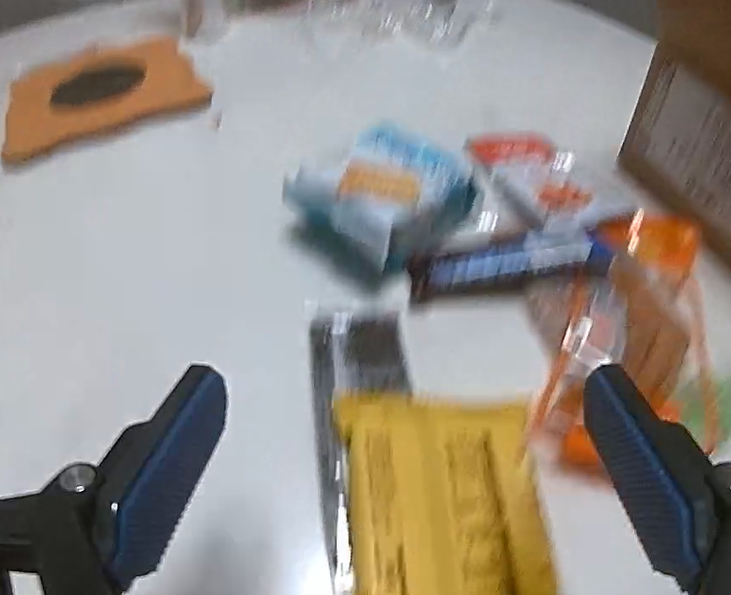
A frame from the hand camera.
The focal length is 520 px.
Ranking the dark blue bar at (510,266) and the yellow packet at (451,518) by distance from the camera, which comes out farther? The dark blue bar.
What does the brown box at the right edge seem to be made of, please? The brown box seems to be made of cardboard.
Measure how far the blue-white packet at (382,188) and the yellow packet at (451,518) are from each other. 6.0 inches.
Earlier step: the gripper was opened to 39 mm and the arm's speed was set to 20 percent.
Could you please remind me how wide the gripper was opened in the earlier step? The gripper was opened to 39 mm.
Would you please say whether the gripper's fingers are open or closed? The gripper's fingers are open.
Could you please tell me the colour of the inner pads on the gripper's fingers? The inner pads on the gripper's fingers are blue.
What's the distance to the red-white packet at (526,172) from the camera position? 12.3 inches.
